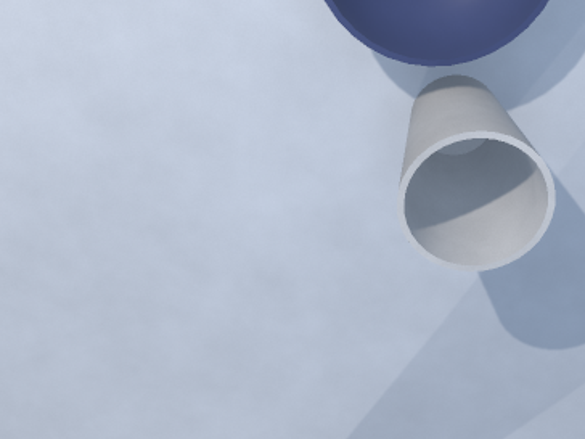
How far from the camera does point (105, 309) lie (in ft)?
1.60

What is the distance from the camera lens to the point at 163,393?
1.690 ft

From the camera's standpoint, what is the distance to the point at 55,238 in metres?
0.47

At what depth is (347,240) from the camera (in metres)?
0.45

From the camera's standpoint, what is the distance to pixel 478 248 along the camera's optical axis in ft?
1.13

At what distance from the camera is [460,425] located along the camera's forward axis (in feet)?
1.67

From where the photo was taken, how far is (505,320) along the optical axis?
466 mm

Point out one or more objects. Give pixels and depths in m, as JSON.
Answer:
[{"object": "cup", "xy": [470, 180], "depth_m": 0.390}]

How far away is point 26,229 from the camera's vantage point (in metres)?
0.46

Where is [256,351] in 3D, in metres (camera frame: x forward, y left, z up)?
(0.493, 0.022, -0.081)
